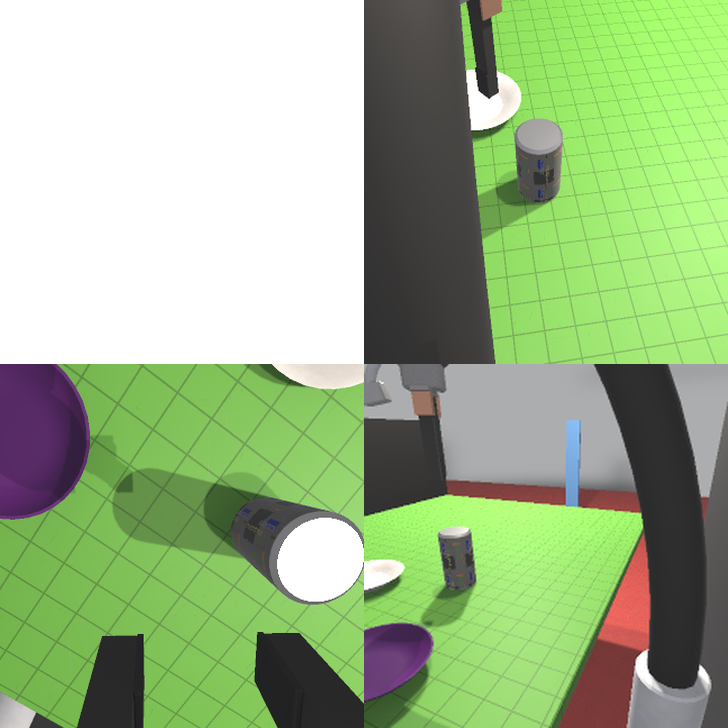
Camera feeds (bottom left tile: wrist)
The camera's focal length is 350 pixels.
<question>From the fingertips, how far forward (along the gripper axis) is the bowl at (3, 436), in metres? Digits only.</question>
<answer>0.236</answer>
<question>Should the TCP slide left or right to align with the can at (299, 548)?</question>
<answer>right</answer>
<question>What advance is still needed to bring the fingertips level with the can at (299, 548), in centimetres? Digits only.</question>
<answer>11.8</answer>
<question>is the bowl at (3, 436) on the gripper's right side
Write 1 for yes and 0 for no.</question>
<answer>0</answer>
